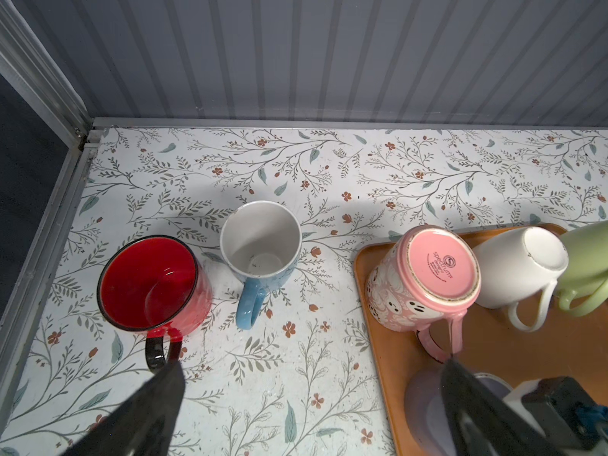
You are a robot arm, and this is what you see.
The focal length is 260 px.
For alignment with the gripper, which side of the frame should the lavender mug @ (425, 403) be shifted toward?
Left.
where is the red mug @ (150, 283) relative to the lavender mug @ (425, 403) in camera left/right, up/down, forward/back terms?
Left by 31.2 cm / up by 10.6 cm / forward by 4.6 cm.
